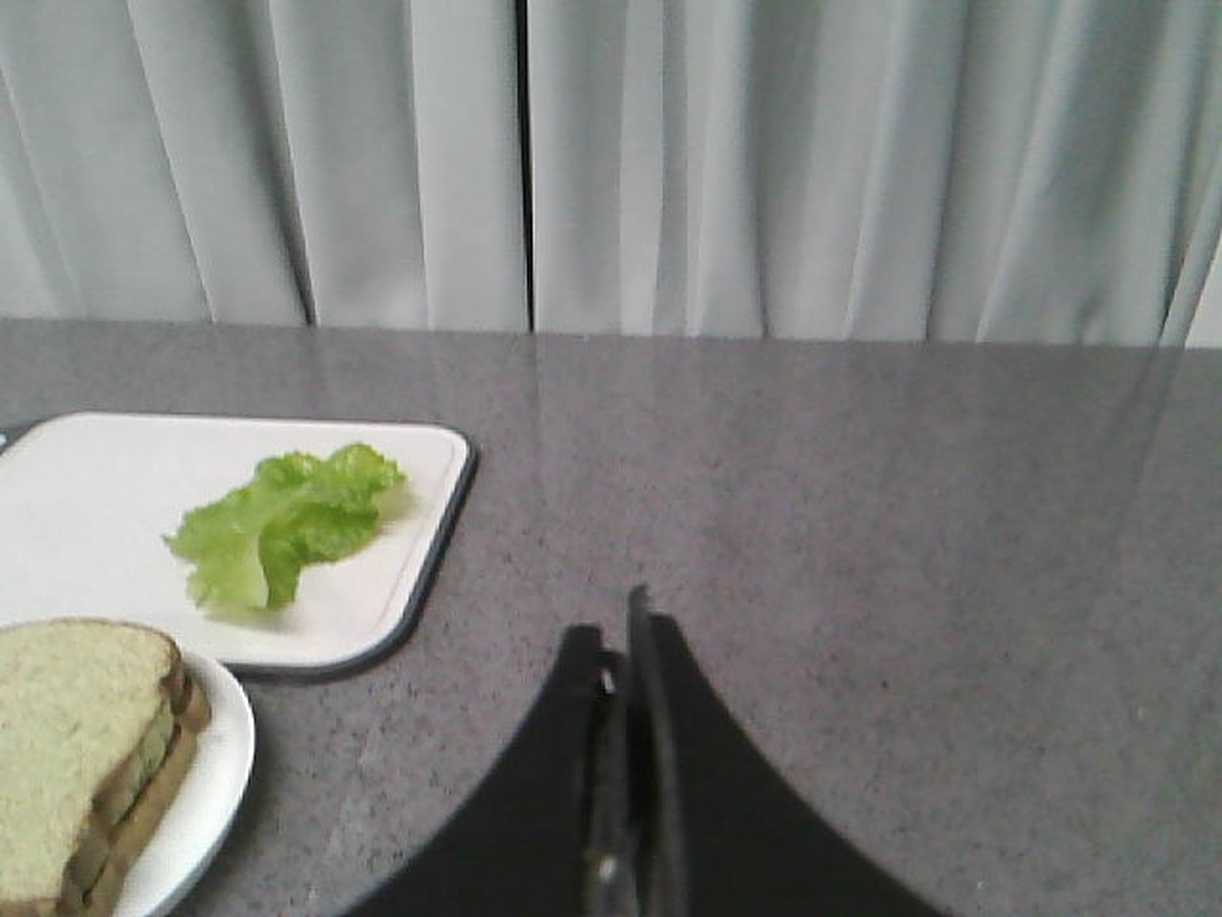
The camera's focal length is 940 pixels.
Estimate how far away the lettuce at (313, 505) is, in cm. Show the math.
Actual span ≈ 13.4 cm
Edges: (190, 591), (385, 456)
Span in pixels = sqrt((385 - 190)^2 + (591 - 456)^2) = 237 px
Depth = focal length * actual span / span in pixels = 940 * 13.4 / 237 = 53.1 cm
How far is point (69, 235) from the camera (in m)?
0.791
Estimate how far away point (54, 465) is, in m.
0.612
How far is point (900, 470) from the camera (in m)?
0.624
